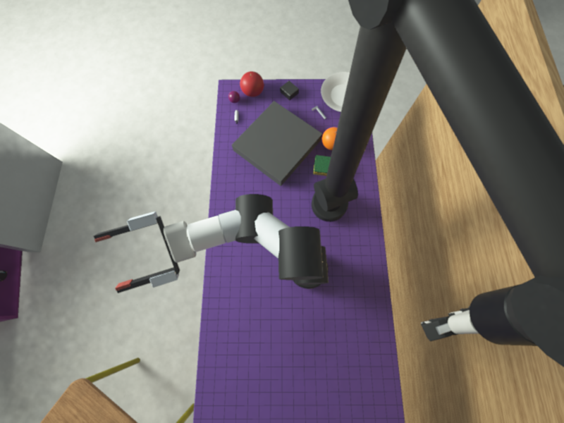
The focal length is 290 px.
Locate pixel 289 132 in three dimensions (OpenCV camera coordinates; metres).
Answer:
(0.024, -0.253, 0.925)

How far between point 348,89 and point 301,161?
49.6cm

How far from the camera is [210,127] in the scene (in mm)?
1941

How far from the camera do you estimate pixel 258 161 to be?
0.90 m

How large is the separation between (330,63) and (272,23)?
0.57 meters

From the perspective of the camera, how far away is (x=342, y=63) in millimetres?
2097

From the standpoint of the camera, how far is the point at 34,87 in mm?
2045

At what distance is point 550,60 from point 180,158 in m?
1.77

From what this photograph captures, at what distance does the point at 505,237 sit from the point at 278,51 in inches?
78.26

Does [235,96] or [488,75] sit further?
[235,96]

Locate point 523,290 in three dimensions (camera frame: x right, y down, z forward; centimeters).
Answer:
(21.7, 7.1, 25.8)

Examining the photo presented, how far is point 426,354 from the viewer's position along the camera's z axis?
1.09 meters

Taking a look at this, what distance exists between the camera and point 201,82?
2053 mm

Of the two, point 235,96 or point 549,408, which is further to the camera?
point 235,96

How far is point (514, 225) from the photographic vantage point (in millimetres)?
256

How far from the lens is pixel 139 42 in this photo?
2.16 m

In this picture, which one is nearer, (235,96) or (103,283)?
(235,96)
